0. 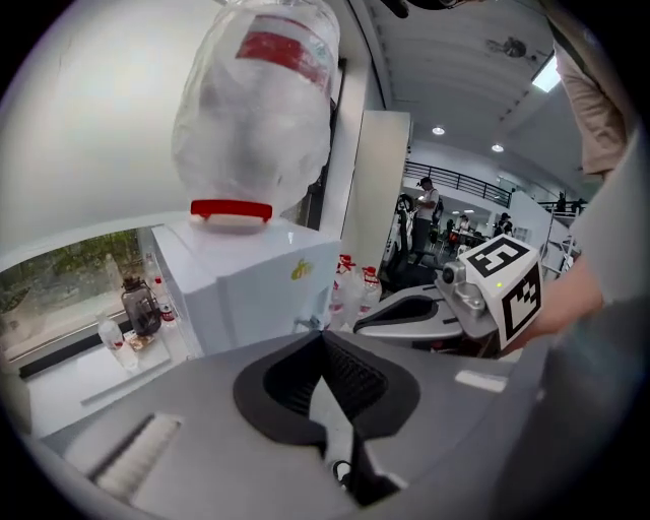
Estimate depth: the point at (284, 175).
18.5 centimetres

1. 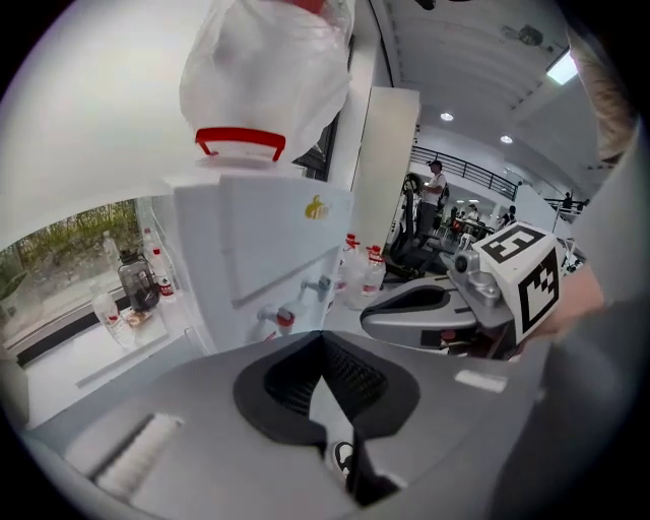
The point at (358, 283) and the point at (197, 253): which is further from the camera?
the point at (358, 283)

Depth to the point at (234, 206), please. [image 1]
9.7 centimetres

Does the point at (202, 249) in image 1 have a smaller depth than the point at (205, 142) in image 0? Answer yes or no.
yes

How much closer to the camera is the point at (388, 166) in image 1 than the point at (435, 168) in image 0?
451.5 centimetres

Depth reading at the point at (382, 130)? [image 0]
102.5 centimetres

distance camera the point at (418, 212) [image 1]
240.6 centimetres

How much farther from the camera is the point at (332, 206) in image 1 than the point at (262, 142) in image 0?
7.5 centimetres

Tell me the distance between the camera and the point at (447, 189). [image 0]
556.6 centimetres

